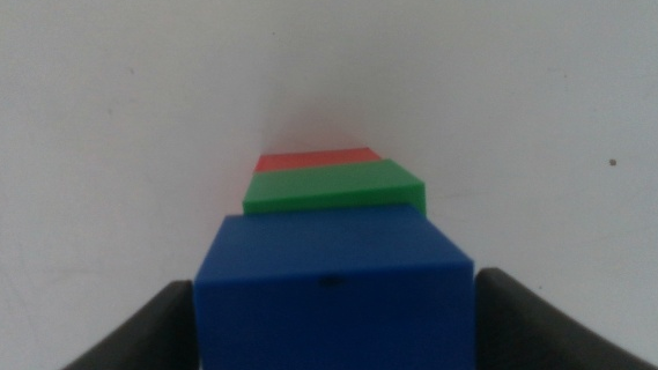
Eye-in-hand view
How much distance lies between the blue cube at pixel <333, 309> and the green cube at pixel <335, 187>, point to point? Close to 7.1 centimeters.
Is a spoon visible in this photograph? No
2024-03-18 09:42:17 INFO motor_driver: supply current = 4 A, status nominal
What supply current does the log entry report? 4 A
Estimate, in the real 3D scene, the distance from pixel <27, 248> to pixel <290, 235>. It's about 15.4 centimeters.
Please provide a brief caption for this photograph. Red, green and blue blocks on a pale surface
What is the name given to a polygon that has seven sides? A heptagon
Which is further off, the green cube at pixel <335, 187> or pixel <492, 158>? Pixel <492, 158> is the more distant one.
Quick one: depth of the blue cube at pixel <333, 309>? About 11.5 centimeters.
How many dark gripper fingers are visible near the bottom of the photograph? Two
